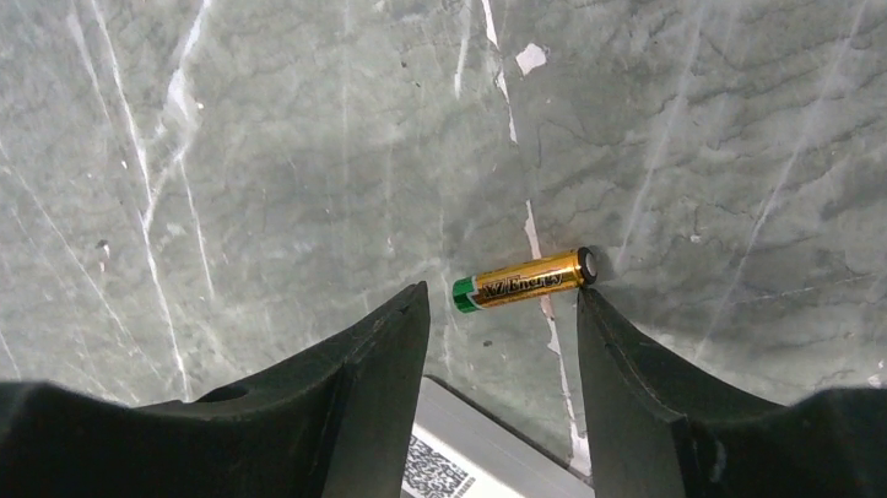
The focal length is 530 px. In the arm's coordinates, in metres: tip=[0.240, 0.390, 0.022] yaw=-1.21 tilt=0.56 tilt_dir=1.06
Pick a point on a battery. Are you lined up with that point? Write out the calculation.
Battery: pixel (563, 270)
Where the gripper would land: (504, 291)
Offset right in the picture ≈ 0.017 m
Offset up in the picture ≈ 0.009 m
Picture right, in the arm's axes = (cos(yaw), sin(yaw)) = (cos(-1.21), sin(-1.21)) = (0.353, -0.936)
Picture up, in the arm's axes = (-sin(yaw), cos(yaw)) = (0.936, 0.353)
Move = offset right · picture right + offset up · picture up = 0.017 · (0.353, -0.936) + 0.009 · (0.936, 0.353) = (0.014, -0.013) m
Target = tip + move = (0.240, 0.390) + (0.014, -0.013) = (0.254, 0.377) m
Distance to move = √(0.014² + (-0.013)²) = 0.019 m
Lined up (within 0.02 m)? 0.019 < 0.02, so yes
